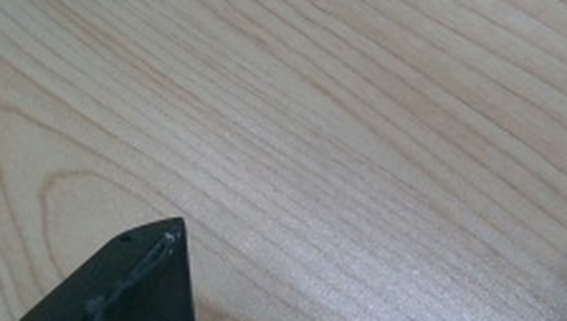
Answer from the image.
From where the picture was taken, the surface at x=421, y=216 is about 11.1 centimetres away.
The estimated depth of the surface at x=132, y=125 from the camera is 13.4 centimetres.
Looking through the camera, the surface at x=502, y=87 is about 12.7 centimetres away.
